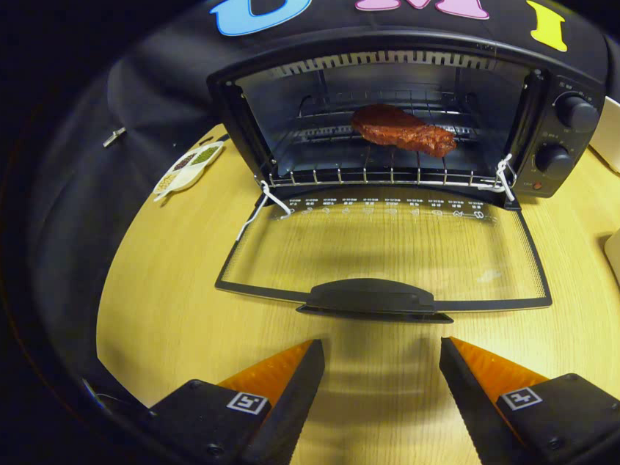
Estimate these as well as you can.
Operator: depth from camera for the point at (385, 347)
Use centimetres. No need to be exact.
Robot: 15 centimeters.
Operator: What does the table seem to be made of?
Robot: Light wood or wood laminate
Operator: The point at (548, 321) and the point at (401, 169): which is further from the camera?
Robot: The point at (401, 169).
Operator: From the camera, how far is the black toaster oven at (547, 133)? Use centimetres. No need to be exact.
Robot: 10 centimeters.
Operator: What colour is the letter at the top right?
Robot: The letter at the top right is yellow.
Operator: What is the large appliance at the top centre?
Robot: It is a toaster oven with its door open.
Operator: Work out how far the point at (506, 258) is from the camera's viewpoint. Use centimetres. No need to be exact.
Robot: 15 centimeters.
